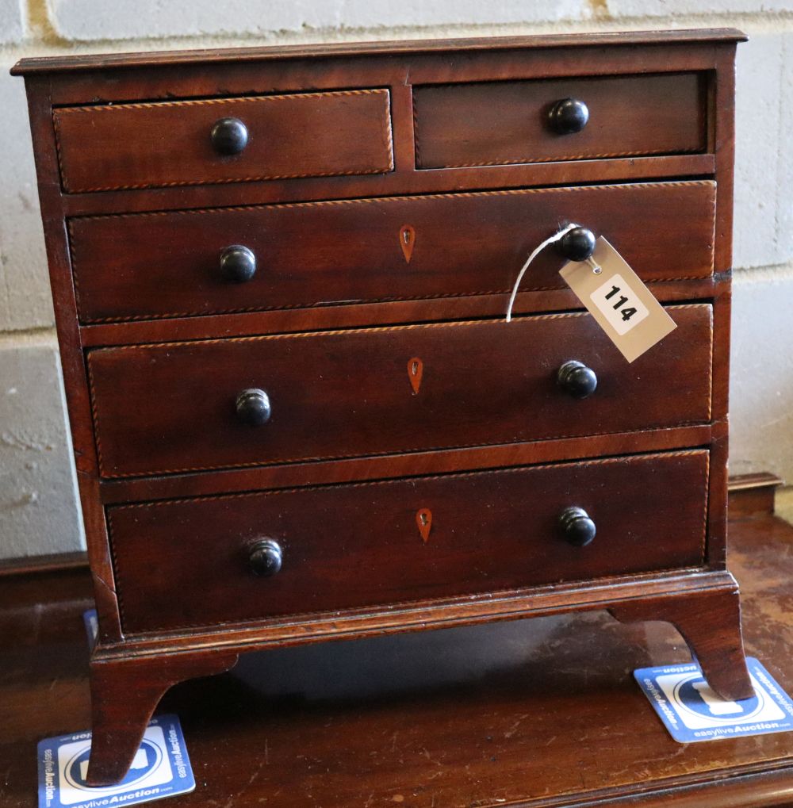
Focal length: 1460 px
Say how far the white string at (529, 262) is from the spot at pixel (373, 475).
Around 0.160 metres
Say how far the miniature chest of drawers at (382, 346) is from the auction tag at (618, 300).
Around 0.143 metres
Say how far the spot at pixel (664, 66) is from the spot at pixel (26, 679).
Around 0.608 metres
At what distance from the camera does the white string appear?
Around 0.865 metres
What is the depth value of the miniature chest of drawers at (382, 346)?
Around 0.875 metres
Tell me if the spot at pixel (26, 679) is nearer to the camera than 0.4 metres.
No
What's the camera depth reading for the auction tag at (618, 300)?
Around 0.870 metres
